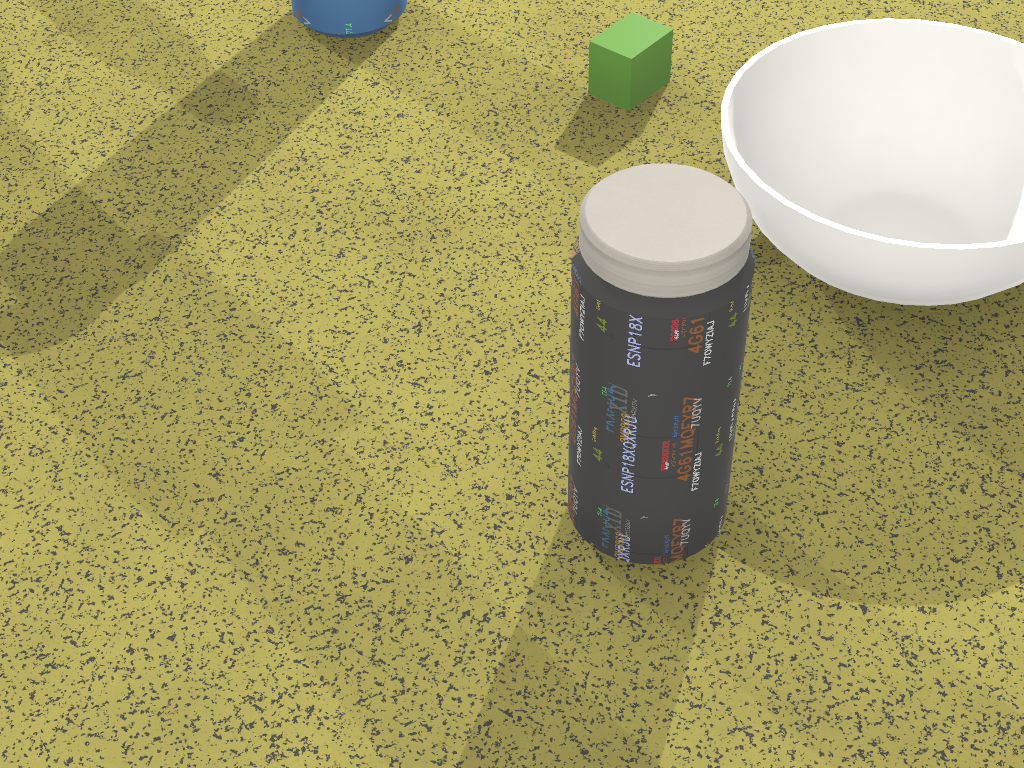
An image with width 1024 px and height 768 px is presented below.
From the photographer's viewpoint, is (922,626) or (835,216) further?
(835,216)

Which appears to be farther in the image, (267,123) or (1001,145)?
(267,123)

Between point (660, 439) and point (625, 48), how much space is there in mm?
319

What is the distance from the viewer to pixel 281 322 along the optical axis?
0.711m

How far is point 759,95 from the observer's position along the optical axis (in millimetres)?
747

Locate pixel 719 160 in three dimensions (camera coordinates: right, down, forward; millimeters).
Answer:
(103, -110, 794)

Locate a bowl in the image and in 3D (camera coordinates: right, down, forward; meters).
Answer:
(886, 157), at (0.181, -0.109, 0.775)

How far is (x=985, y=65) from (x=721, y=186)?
28.4 centimetres

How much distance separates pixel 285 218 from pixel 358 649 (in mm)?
259

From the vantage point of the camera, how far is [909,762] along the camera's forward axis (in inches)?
21.42

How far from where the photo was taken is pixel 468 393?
677mm

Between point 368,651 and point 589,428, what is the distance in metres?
0.114

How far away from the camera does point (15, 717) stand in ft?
1.845

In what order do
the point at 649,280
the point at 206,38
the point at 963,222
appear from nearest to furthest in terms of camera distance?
the point at 649,280 < the point at 963,222 < the point at 206,38

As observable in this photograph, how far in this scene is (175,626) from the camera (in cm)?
59.0

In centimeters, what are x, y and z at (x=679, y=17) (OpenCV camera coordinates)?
(9.3, -20.3, 89.2)

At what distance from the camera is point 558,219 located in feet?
2.500

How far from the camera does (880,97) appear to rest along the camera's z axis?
0.775 metres
